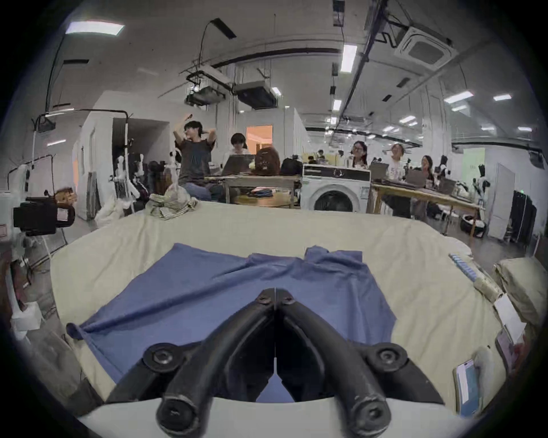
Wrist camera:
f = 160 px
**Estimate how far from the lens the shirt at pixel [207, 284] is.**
35.3cm

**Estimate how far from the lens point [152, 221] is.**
73.6cm

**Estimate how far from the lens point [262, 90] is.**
414.8cm

